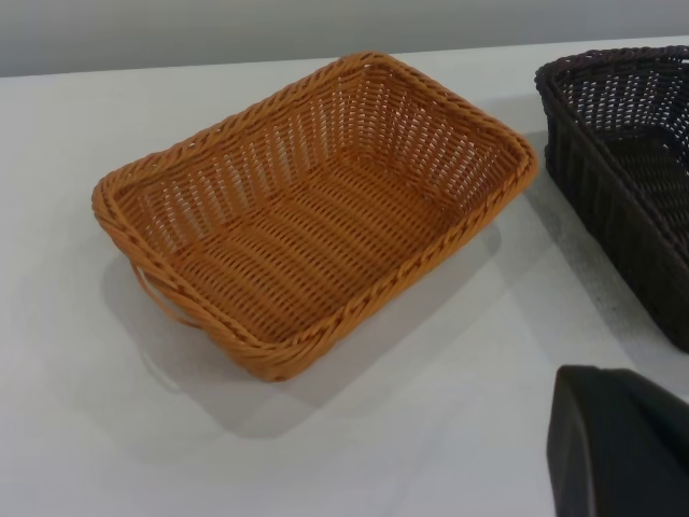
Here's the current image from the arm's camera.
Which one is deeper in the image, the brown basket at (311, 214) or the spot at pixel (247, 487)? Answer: The brown basket at (311, 214).
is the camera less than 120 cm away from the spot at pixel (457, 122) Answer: Yes.
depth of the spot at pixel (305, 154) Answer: Around 61.9 cm.
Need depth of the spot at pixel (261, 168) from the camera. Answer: Around 59.2 cm.
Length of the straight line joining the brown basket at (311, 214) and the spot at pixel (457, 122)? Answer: Around 15.3 cm.
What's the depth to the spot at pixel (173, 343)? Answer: Around 51.2 cm.
